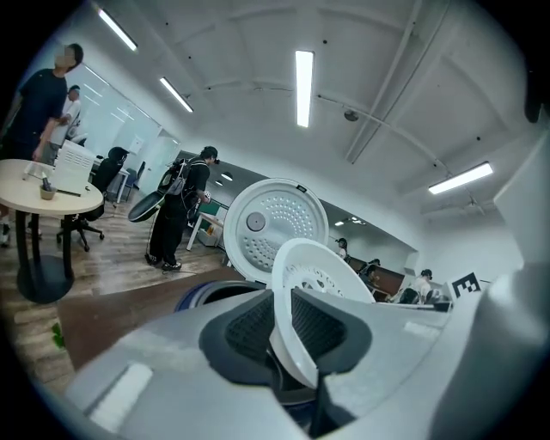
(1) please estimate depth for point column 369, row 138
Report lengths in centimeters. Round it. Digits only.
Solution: 187
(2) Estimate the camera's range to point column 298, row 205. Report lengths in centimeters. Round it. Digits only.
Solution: 32
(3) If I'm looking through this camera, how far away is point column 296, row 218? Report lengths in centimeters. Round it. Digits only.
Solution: 32
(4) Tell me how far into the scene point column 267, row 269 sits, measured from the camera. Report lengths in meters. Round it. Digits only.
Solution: 0.30
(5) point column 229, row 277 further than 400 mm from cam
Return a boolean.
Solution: True
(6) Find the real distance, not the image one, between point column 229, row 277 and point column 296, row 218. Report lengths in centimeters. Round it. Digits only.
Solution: 53
